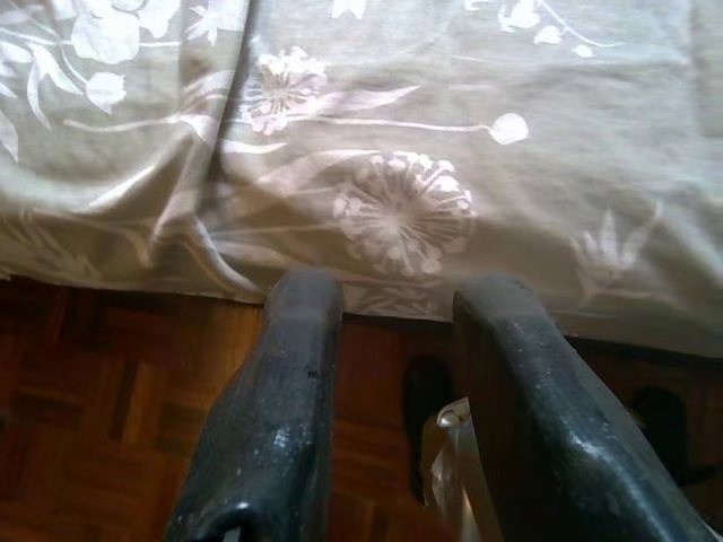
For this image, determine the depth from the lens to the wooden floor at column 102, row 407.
Roughly 78.2 centimetres

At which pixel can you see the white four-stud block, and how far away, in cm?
No white four-stud block in this image

